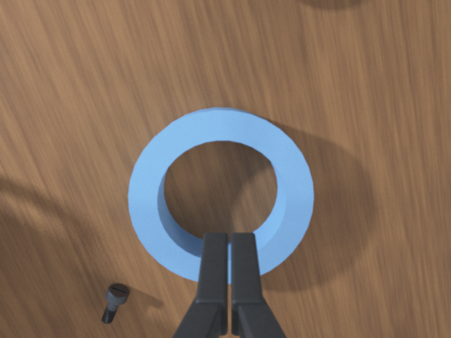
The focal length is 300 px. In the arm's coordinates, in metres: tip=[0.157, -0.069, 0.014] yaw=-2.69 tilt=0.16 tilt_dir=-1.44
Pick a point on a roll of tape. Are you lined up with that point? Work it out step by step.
Roll of tape: at (200, 130)
Going straight down, the gripper lands at: (223, 182)
Offset right in the image: about -0.013 m
Offset up in the image: about 0.037 m
Image right, in the arm's axes = (cos(yaw), sin(yaw)) = (cos(-2.69), sin(-2.69)) = (-0.900, -0.436)
Image up, in the arm's axes = (-sin(yaw), cos(yaw)) = (0.436, -0.900)
Move = offset right * image right + offset up * image up = -0.013 * (-0.900, -0.436) + 0.037 * (0.436, -0.900) = (0.028, -0.028) m
New position = tip + move = (0.157, -0.069) + (0.028, -0.028) = (0.185, -0.097) m
Distance to move = sqrt(0.028^2 + (-0.028)^2) = 0.040 m
Lined up (within 0.02 m)? 0.040 >= 0.02, so no
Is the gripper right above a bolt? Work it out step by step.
Bolt: at (114, 300)
Going straight down, the gripper lands at: (223, 182)
Offset right in the image: about -0.073 m
Offset up in the image: about -0.077 m
Image right, in the arm's axes = (cos(yaw), sin(yaw)) = (cos(-2.69), sin(-2.69)) = (-0.900, -0.436)
Image up, in the arm's axes = (-sin(yaw), cos(yaw)) = (0.436, -0.900)
Move = offset right * image right + offset up * image up = -0.073 * (-0.900, -0.436) + (-0.077) * (0.436, -0.900) = (0.032, 0.101) m
New position = tip + move = (0.157, -0.069) + (0.032, 0.101) = (0.189, 0.032) m
Distance to move = sqrt(0.032^2 + 0.101^2) = 0.106 m
Lined up (within 0.02 m)? 0.106 >= 0.02, so no
